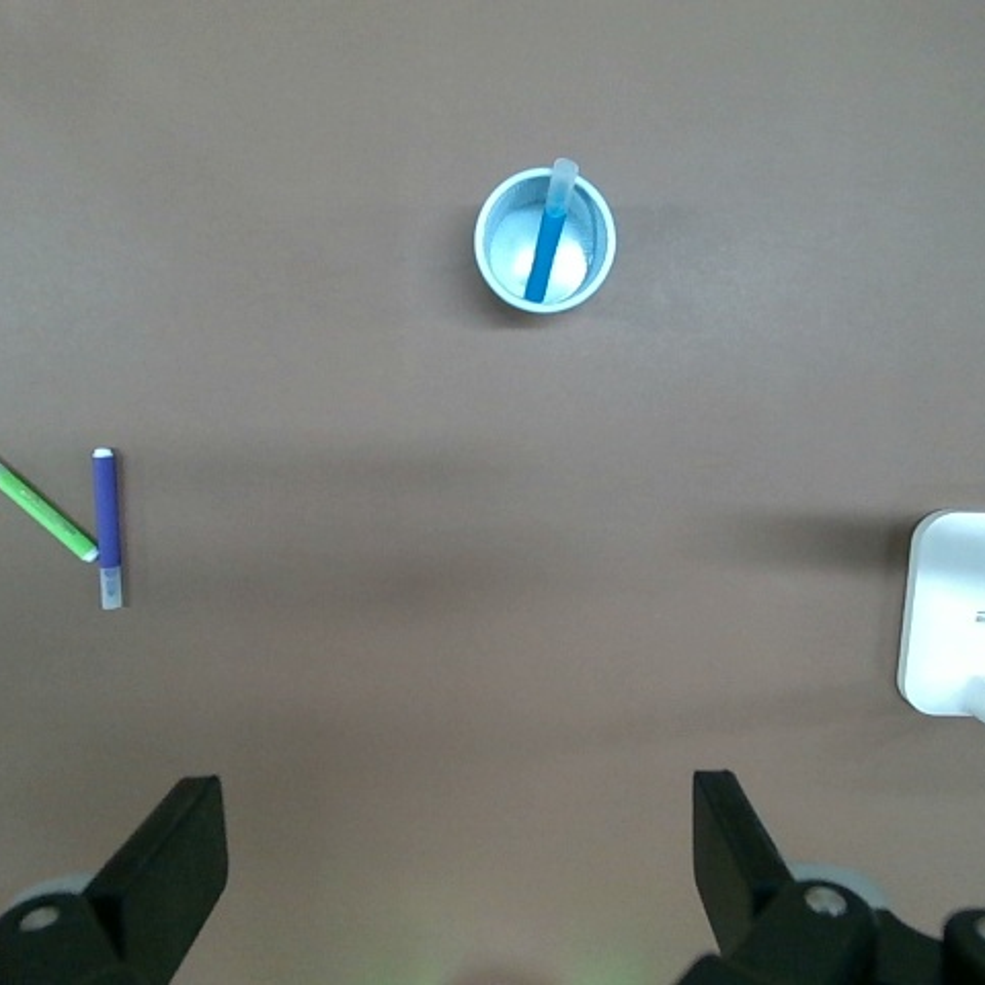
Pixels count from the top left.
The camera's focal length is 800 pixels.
Question: how far left right up down to get on the blue marker @ 563,169
Options: 5cm left, then 22cm down | 5cm left, then 22cm up | 5cm right, then 22cm down | 5cm right, then 22cm up
Answer: 5cm right, then 22cm up

Question: Report the depth value at the blue marker @ 563,169.
Options: 50cm | 339cm | 94cm | 179cm
Answer: 50cm

